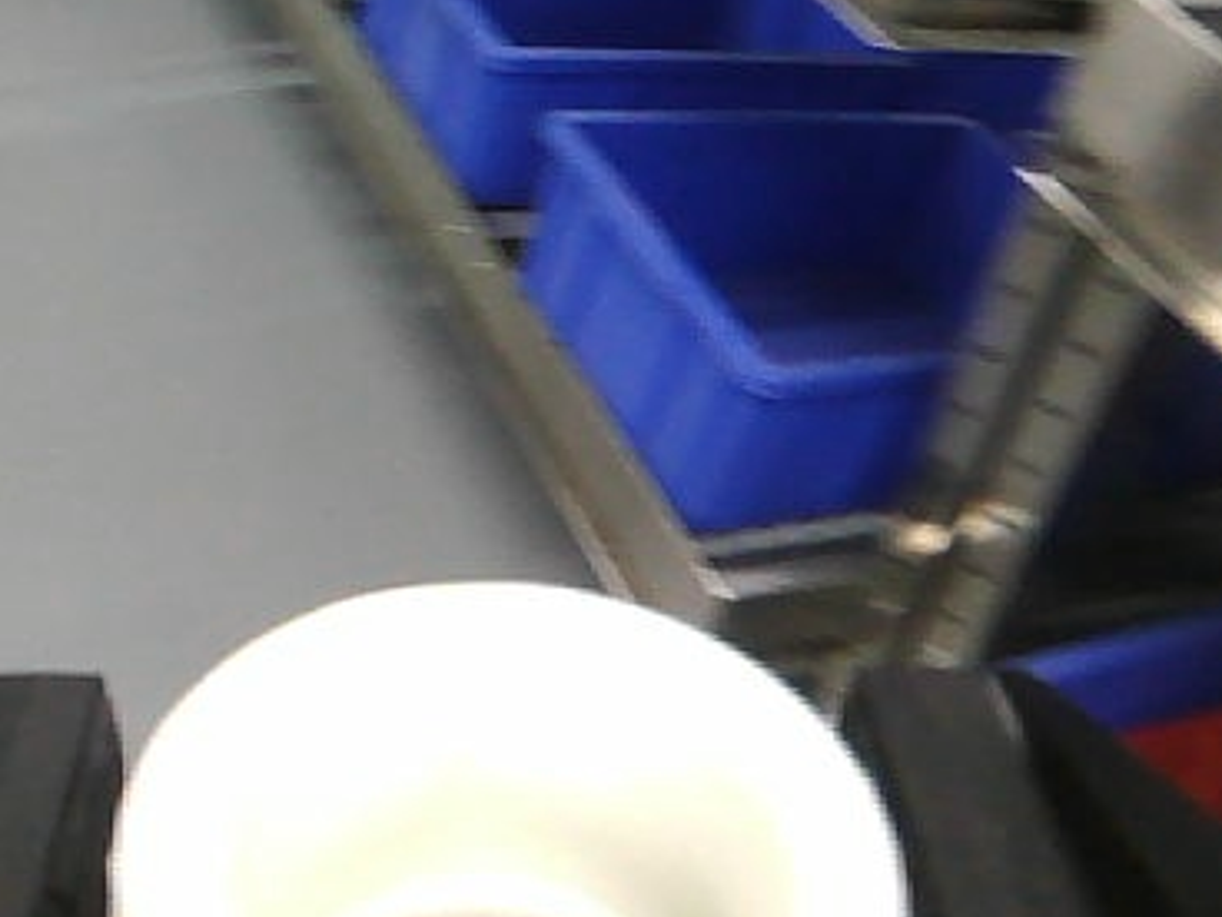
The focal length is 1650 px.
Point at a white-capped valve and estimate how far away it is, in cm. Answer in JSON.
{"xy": [509, 815], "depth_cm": 11.7}
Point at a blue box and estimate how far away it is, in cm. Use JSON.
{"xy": [808, 277], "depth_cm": 154.1}
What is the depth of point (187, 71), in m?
2.303
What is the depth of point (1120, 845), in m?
0.096
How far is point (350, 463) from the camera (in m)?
1.758
